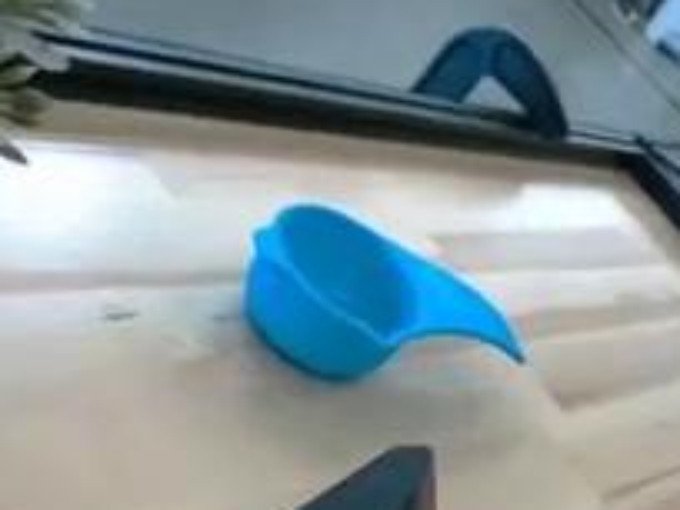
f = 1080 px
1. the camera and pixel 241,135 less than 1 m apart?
Yes
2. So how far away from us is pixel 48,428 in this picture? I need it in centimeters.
The depth is 32.0 cm.
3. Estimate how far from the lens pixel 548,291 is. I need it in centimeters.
Somewhere near 58.1 cm.
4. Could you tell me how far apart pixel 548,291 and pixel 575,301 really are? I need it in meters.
Estimated: 0.024 m.
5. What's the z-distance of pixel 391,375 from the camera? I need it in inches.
I'd say 17.0 in.
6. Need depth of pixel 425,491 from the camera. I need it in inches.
That's 3.9 in.
